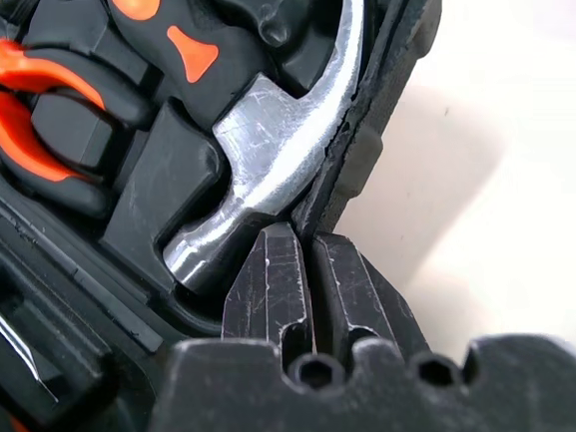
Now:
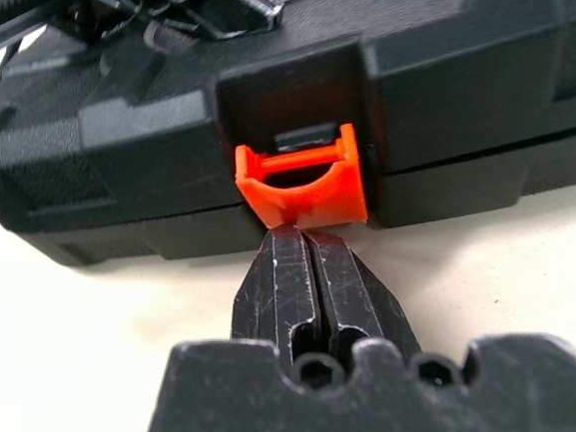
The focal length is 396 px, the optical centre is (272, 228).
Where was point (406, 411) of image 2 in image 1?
on the gripper
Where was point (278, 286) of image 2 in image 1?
on the gripper
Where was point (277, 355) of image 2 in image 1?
on the gripper
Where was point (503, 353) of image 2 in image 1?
on the gripper
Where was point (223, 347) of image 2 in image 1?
on the gripper
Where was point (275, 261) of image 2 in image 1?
on the gripper
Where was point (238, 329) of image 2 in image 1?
on the gripper
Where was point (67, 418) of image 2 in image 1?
out of view
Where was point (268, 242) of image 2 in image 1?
on the gripper
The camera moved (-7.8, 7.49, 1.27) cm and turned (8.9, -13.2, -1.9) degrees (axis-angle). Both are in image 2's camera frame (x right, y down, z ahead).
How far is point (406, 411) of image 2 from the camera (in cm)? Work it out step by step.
Same point in image 1: it moves with the camera, so can't triangulate
Depth: about 4.4 cm
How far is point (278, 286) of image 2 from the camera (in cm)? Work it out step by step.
Same point in image 1: it moves with the camera, so can't triangulate
Depth: about 6.9 cm
